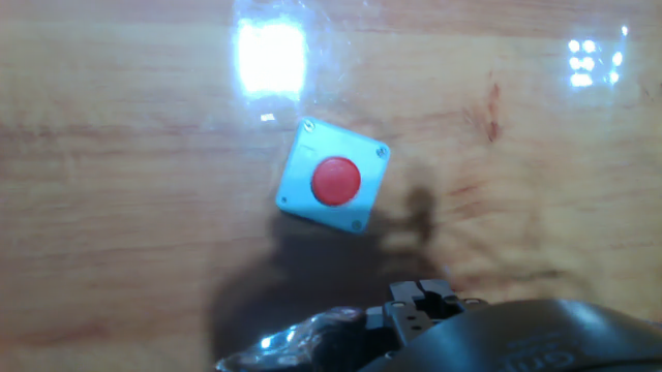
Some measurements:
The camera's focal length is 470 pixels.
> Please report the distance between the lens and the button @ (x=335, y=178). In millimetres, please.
331 millimetres.
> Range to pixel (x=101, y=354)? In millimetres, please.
417 millimetres.
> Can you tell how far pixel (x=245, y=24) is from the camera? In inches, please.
15.6 inches.
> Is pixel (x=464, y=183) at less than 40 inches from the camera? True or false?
True.
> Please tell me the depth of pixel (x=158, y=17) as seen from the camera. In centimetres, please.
38.8 centimetres.
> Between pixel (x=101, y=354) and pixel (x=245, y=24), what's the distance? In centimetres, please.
31.6 centimetres.
